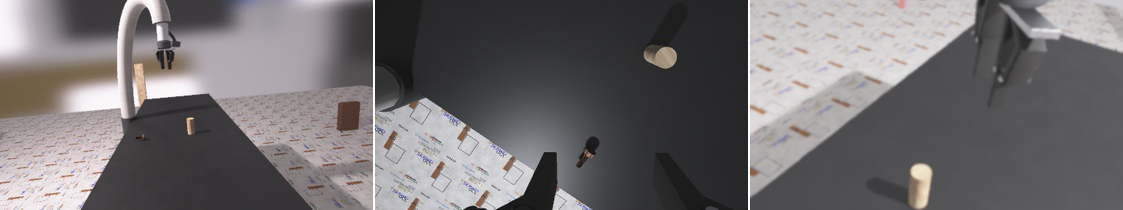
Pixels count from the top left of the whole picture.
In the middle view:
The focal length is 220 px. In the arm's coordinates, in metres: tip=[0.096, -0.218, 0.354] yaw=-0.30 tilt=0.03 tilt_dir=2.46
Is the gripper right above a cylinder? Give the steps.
Cylinder: at (660, 55)
Going straight down, the gripper lands at: (594, 70)
Gap right in the image ~ 0.092 m
Gap up in the image ~ 0.034 m
Image right, in the arm's axes = (cos(yaw), sin(yaw)) = (cos(-0.30), sin(-0.30)) = (0.955, -0.296)
Image up, in the arm's axes = (-sin(yaw), cos(yaw)) = (0.296, 0.955)
Move = gap right * image right + gap up * image up = 0.092 * (0.955, -0.296) + 0.034 * (0.296, 0.955) = (0.098, 0.005) m
Goal = tip + move = (0.096, -0.218) + (0.098, 0.005) = (0.194, -0.213) m
Distance to move = sqrt(0.098**2 + 0.005**2) = 0.098 m
Lined up (within 0.02 m)? 0.098 >= 0.02, so no
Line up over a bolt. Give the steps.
Bolt: at (588, 153)
Going straight down, the gripper lands at: (594, 70)
Gap right in the image ~ -0.009 m
Gap up in the image ~ -0.145 m
Image right, in the arm's axes = (cos(yaw), sin(yaw)) = (cos(-0.30), sin(-0.30)) = (0.955, -0.296)
Image up, in the arm's axes = (-sin(yaw), cos(yaw)) = (0.296, 0.955)
Move = gap right * image right + gap up * image up = -0.009 * (0.955, -0.296) + (-0.145) * (0.296, 0.955) = (-0.052, -0.136) m
Goal = tip + move = (0.096, -0.218) + (-0.052, -0.136) = (0.044, -0.354) m
Distance to move = sqrt((-0.052)**2 + (-0.136)**2) = 0.146 m
Lined up already (within 0.02 m)? 0.146 >= 0.02, so no
